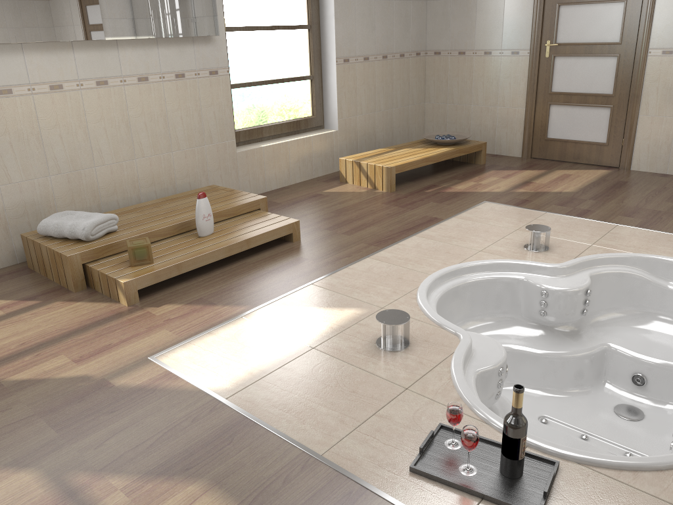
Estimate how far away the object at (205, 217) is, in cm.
360.0
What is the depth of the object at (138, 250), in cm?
322.9
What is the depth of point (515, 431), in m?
1.721
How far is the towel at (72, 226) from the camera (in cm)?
347.7
